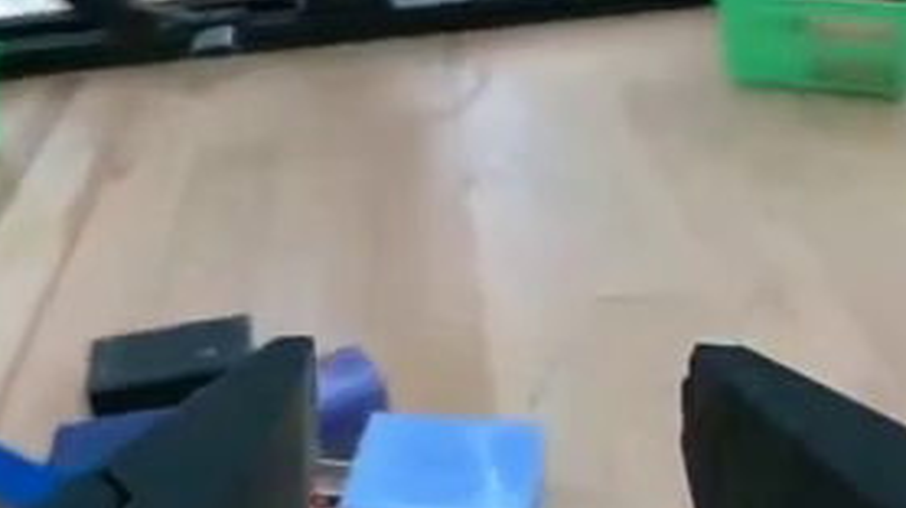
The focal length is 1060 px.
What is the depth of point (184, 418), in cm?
8.4
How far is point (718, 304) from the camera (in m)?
0.414
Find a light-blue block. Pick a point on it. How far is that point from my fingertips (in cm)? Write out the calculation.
Where the fingertips would meet: pixel (496, 379), depth ≈ 10.9 cm
Light-blue block: pixel (448, 470), depth ≈ 31.2 cm
Forward = object depth - fingertip depth = 31.2 - 10.9 = 20.3 cm
Right of the fingertips ≈ 0.5 cm
Down from the fingertips ≈ 6.2 cm
Total distance = √(forward² + right² + down²) = √(20.3² + 0.5² + 6.2²) = 21.2 cm
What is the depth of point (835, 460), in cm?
7.6
